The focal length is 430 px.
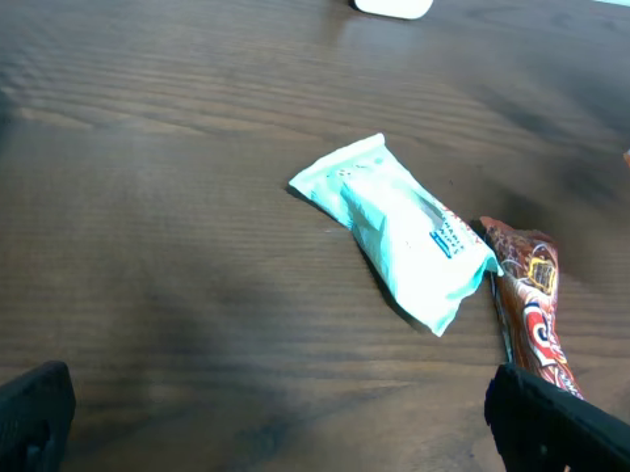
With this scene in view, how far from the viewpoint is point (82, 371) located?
0.181m

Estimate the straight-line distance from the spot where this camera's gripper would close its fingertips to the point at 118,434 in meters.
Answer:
0.117

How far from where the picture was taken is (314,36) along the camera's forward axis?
1.319 ft

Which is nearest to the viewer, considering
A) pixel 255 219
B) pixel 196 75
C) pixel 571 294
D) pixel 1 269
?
pixel 1 269

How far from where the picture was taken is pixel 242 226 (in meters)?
0.251

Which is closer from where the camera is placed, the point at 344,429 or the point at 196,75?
the point at 344,429

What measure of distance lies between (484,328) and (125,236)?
0.212 metres

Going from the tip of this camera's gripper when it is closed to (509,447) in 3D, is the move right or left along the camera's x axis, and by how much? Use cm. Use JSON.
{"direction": "right", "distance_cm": 4.8}

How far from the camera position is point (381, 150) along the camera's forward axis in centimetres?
28.6

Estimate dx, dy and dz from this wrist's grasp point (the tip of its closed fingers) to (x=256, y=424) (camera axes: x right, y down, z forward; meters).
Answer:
(-0.017, 0.051, 0.096)

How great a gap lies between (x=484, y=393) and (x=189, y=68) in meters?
0.299

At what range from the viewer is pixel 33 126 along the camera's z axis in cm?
25.2

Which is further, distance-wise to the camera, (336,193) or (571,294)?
(571,294)

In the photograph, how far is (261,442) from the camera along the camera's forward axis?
18.7cm

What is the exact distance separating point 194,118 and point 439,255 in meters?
0.187

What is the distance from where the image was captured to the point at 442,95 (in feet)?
1.305

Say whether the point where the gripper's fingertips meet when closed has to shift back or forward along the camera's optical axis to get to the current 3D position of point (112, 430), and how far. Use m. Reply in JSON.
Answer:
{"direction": "forward", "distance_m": 0.077}

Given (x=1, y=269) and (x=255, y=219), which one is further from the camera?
(x=255, y=219)

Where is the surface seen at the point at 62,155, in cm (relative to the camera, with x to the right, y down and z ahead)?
(-15.3, -4.9, 24.5)

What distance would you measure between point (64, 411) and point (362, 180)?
20.2cm

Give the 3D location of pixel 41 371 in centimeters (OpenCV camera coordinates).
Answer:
(-5.6, 2.8, 8.2)

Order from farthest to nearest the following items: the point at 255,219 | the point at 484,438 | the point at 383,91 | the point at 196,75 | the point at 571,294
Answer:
the point at 383,91 > the point at 196,75 > the point at 571,294 > the point at 255,219 > the point at 484,438

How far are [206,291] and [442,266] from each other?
0.127m

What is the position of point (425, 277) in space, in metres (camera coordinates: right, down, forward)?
(0.058, 0.022, 0.233)

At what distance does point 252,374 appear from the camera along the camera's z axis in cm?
20.3

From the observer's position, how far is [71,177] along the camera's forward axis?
0.238 meters

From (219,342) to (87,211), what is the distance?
106 mm
